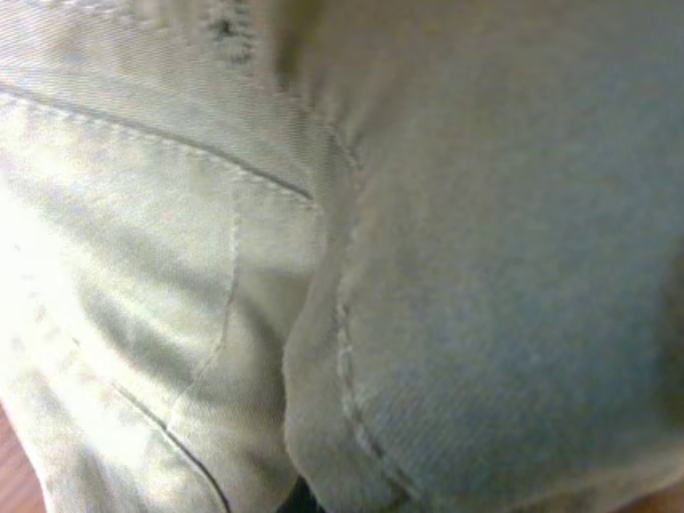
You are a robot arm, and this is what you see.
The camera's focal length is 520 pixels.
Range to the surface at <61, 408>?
~152 mm

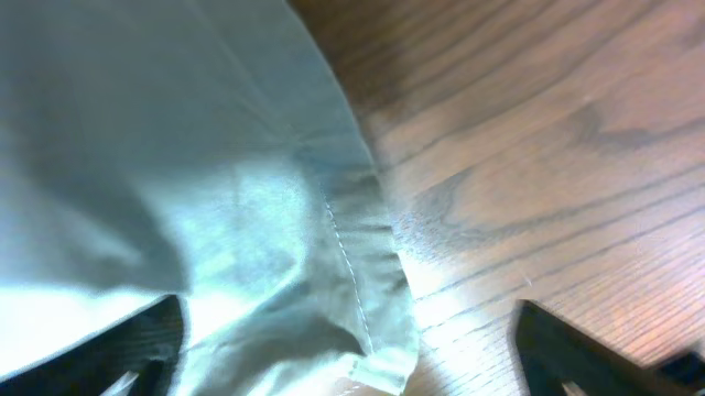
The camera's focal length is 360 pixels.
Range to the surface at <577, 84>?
~142 mm

